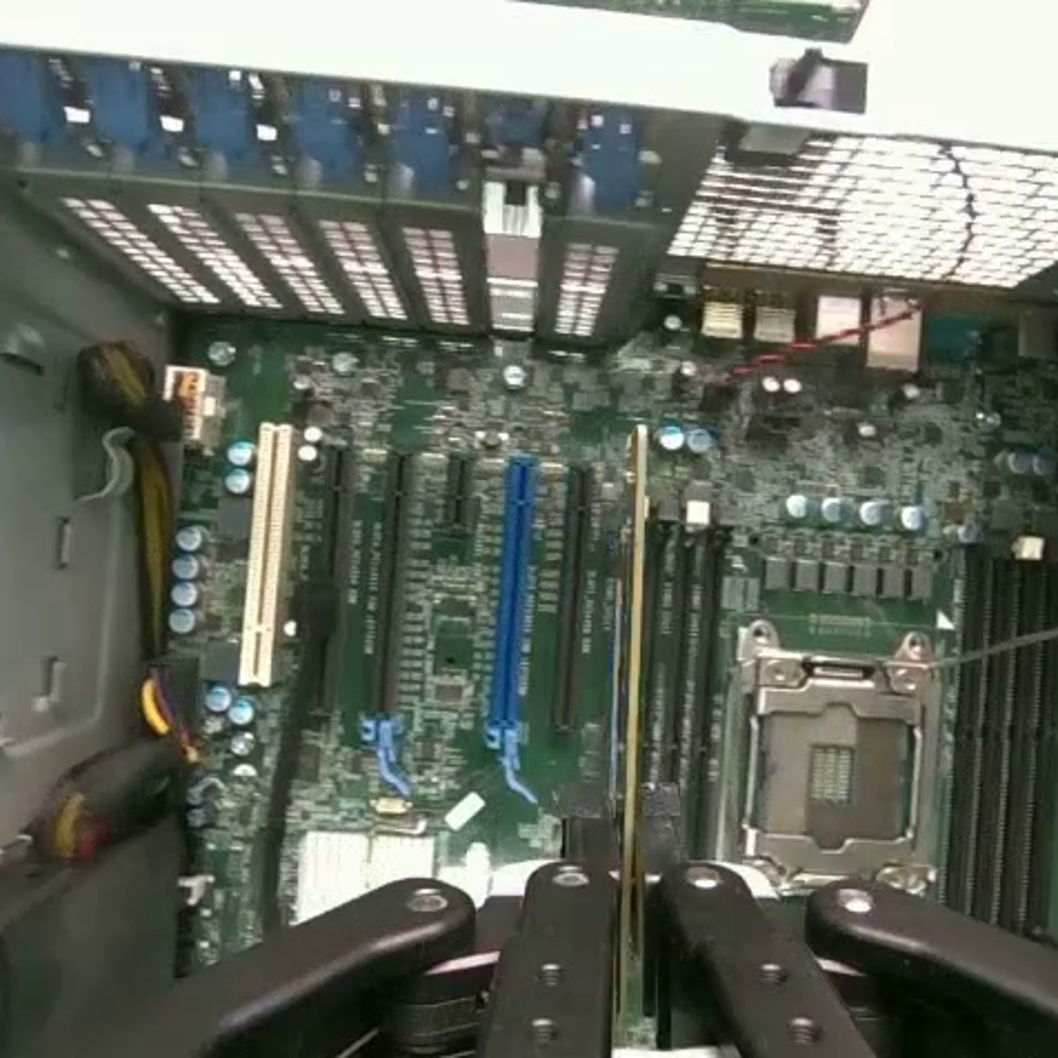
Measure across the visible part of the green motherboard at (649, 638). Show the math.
Physical size ≈ 27.7 cm
Opposite edges: (172, 642), (963, 637)
Apparent size = √((963 − 172)² + (642 − 637)²) = 791 px
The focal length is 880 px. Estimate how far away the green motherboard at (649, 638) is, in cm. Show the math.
Depth = focal length × physical size / apparent size = 880 × 27.7 / 791 = 30.8 cm
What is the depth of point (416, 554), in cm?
30.3
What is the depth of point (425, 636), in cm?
30.2
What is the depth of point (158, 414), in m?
0.243
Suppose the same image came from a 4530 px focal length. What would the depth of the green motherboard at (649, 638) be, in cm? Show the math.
Depth = focal length × physical size / apparent size = 4530 × 27.7 / 791 = 158.6 cm
